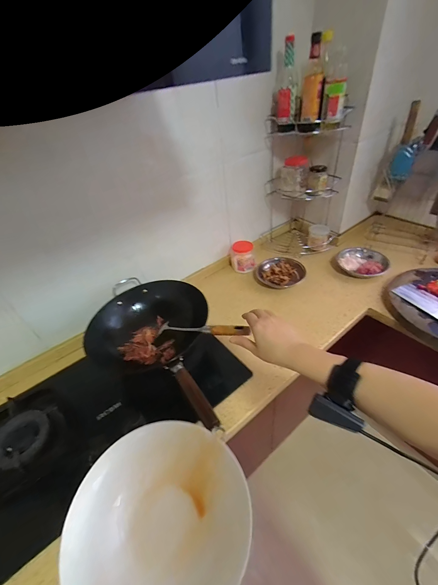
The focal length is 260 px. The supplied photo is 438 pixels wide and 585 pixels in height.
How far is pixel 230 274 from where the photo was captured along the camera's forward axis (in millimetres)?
1116

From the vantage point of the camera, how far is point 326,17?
0.876 metres

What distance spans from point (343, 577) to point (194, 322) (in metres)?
1.131

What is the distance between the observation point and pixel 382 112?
1.060m

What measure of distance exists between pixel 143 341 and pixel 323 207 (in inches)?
39.16

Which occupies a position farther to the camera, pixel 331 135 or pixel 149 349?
pixel 331 135

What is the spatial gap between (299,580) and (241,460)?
43.4 centimetres

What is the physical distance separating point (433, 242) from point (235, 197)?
0.910 m

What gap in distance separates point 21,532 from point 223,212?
108.6 cm

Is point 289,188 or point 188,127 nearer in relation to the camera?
point 188,127

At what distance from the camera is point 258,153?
1.047m

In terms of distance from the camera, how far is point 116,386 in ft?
2.412

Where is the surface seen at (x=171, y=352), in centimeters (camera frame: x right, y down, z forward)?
(-13.7, 17.3, 73.9)

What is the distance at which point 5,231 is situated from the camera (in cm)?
73.8

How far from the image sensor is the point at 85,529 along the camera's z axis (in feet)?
0.826

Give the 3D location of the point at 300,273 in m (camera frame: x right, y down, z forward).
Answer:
(0.349, -0.080, 1.094)

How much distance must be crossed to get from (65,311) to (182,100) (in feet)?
2.549

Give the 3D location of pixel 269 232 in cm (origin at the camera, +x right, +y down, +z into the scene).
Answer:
(25.5, -30.3, 129.5)

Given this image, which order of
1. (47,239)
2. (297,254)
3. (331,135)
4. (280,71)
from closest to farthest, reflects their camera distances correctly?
(47,239) → (280,71) → (331,135) → (297,254)

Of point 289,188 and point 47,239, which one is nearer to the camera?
point 47,239

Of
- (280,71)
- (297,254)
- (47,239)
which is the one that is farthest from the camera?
(297,254)

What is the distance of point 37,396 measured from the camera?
0.719 m

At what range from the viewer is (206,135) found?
85.1 cm
